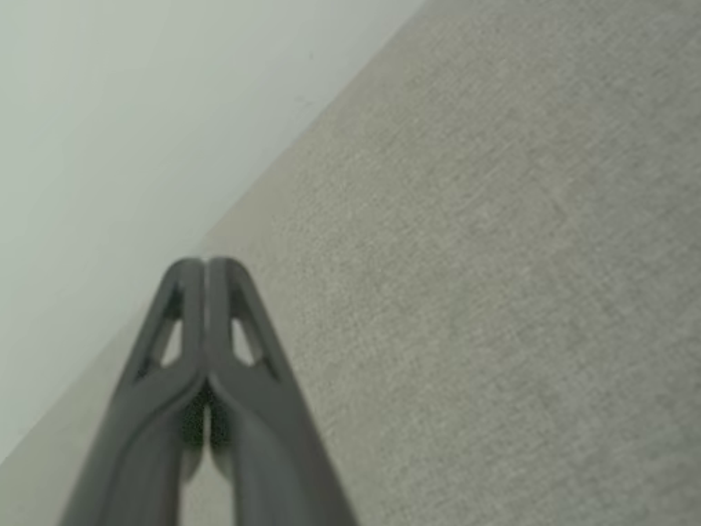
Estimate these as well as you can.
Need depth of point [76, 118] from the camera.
622 mm
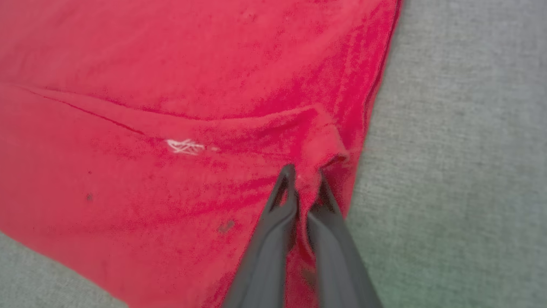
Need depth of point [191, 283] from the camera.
112 mm
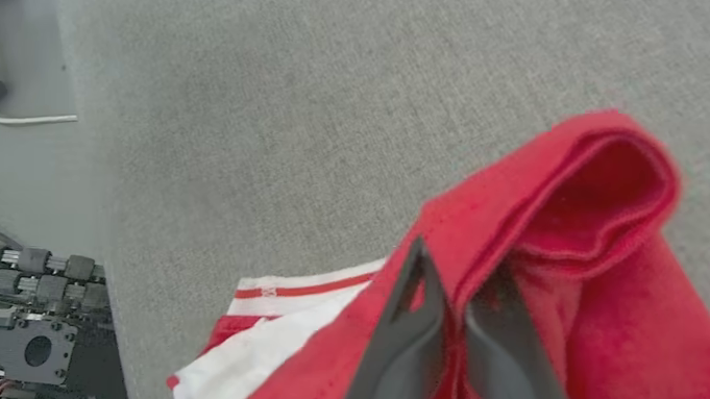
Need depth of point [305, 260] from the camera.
219 mm
